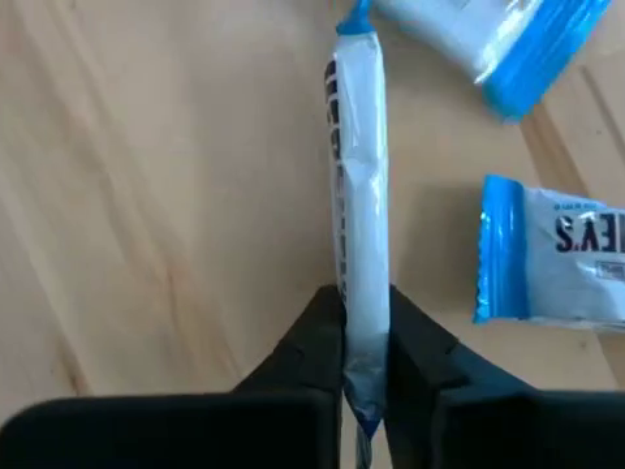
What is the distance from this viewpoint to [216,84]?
0.334ft

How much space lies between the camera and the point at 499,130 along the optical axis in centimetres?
9.5

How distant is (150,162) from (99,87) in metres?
0.022

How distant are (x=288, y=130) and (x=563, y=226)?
0.210 feet

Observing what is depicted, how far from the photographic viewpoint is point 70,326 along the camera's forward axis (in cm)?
11.6

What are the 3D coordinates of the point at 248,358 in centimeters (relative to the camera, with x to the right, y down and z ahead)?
(-1.7, 3.3, 11.1)

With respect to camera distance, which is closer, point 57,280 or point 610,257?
point 610,257

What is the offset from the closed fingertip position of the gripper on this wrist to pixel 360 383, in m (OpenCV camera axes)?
(-0.004, 0.010, -0.027)

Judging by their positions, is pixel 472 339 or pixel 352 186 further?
pixel 472 339

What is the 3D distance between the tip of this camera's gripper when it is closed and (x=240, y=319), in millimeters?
32

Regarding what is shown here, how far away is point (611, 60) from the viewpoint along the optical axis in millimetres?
90

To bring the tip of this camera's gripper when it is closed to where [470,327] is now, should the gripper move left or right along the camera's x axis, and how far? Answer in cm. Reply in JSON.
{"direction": "right", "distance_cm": 2.5}

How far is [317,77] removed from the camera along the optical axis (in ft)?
0.324

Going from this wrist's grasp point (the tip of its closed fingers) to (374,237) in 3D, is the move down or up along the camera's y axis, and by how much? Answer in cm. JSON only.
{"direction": "up", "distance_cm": 1.8}

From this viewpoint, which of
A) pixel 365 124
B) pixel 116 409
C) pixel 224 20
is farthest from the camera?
pixel 224 20

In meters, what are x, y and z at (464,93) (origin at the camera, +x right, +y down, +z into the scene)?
(0.035, -0.032, 0.095)

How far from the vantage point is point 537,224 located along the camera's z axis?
89 mm

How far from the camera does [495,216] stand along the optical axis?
9.0 centimetres

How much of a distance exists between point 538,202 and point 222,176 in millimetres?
73

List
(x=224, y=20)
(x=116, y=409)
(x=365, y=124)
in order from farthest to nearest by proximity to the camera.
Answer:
(x=224, y=20), (x=365, y=124), (x=116, y=409)

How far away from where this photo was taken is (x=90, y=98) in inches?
4.19

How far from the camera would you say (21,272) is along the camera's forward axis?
11.6 centimetres

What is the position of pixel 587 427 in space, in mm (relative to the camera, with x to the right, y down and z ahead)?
(23, 16, 34)

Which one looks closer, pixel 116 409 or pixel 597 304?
pixel 116 409

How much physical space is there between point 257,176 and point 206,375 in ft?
0.180

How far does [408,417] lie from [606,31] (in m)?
0.091
